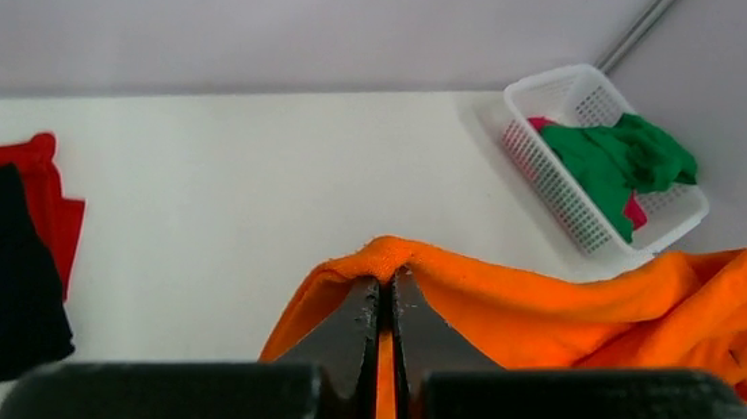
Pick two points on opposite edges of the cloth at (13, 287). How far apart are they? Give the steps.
Physical span ≈ 22.5 cm
Edges: (13, 166), (13, 377)
Apparent span = 377 - 166 = 211 px
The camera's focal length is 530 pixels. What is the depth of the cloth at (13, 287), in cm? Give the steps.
Distance from the camera = focal length · physical span / apparent span = 530 · 22.5 / 211 = 56.5 cm
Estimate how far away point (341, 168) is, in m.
0.802
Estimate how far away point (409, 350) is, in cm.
8.4
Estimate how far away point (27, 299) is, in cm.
53.2
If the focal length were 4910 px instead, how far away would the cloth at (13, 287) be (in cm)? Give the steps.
Distance from the camera = focal length · physical span / apparent span = 4910 · 22.5 / 211 = 523.6 cm
